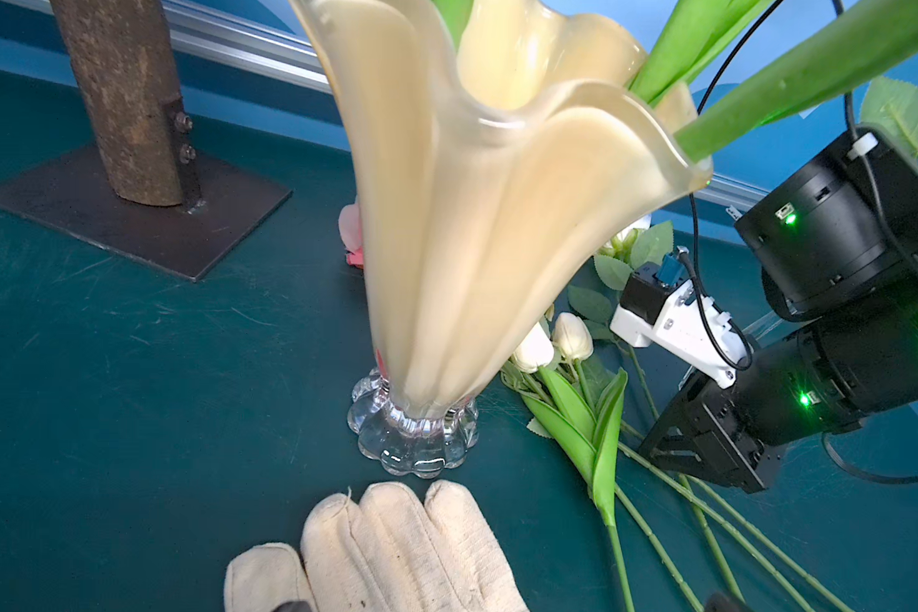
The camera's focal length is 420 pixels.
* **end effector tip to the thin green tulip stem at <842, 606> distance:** 0.364 metres.
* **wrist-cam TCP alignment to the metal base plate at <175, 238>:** Left by 0.245 metres, then up by 0.023 metres.
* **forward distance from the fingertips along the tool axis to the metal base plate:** 0.249 metres.
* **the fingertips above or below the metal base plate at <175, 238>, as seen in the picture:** Below.
